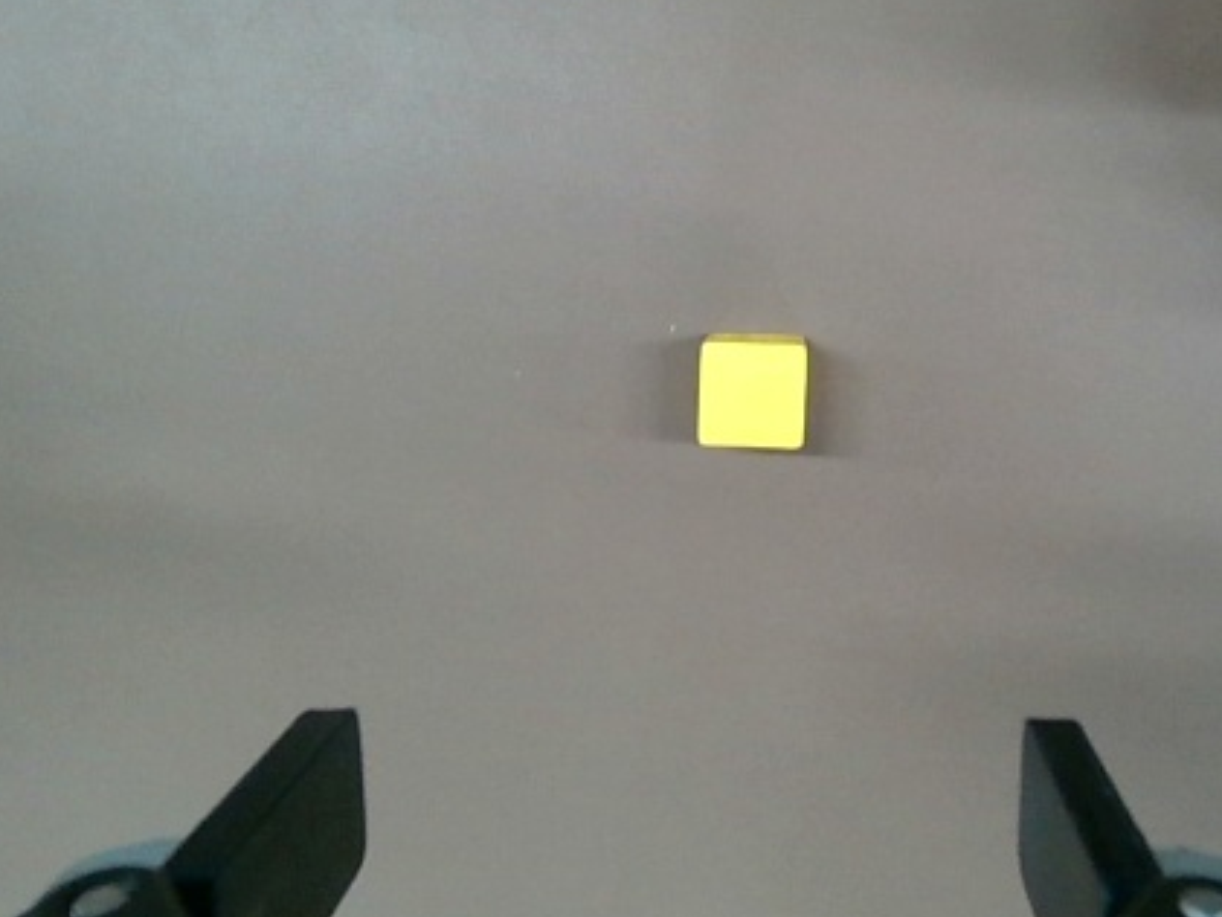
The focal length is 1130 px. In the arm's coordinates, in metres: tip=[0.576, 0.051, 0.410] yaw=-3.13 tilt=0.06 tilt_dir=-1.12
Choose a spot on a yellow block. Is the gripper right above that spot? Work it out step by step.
Yellow block: at (753, 375)
Where the gripper would land: (767, 419)
Gap right in the picture ≈ -0.007 m
Gap up in the picture ≈ 0.020 m
Picture right, in the arm's axes = (cos(yaw), sin(yaw)) = (cos(-3.13), sin(-3.13)) = (-1.000, -0.012)
Picture up, in the arm's axes = (-sin(yaw), cos(yaw)) = (0.012, -1.000)
Move = gap right × picture right + gap up × picture up = -0.007 × (-1.000, -0.012) + 0.020 × (0.012, -1.000) = (0.007, -0.020) m
Goal = tip + move = (0.576, 0.051) + (0.007, -0.020) = (0.583, 0.031) m
Length of the move = √(0.007² + (-0.020)²) = 0.021 m
Lined up (within 0.02 m)? 0.021 ≥ 0.02, so no
